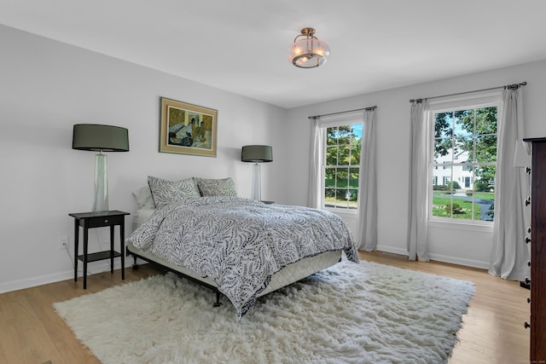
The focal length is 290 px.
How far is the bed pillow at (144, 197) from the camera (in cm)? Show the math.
Opposite edges: (143, 185), (152, 208)
Actual size: about 30.5 cm
Apparent size = sqrt((152 - 143)^2 + (208 - 185)^2) = 25 px
Distance = focal length * actual size / apparent size = 290 * 30.5 / 25 = 353.8 cm
